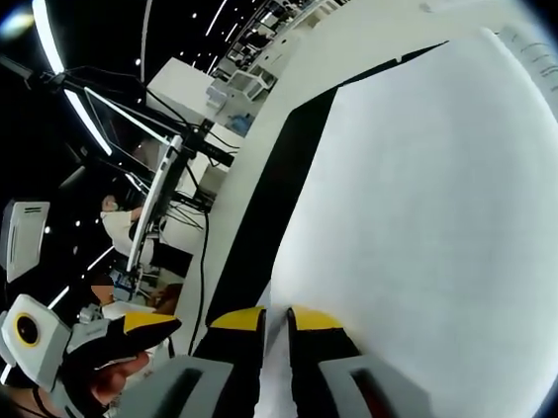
the page at pixel [422, 196] z distance from camera - 8.2 centimeters
pixel [374, 167] z-depth - 11.8 centimeters
range to pixel [278, 54] - 201.4 centimeters
lens-to-pixel [361, 343] distance - 7.4 centimeters
camera depth of pixel [280, 242] - 16.7 centimeters
sensor-to-pixel [277, 110] distance - 35.7 centimeters
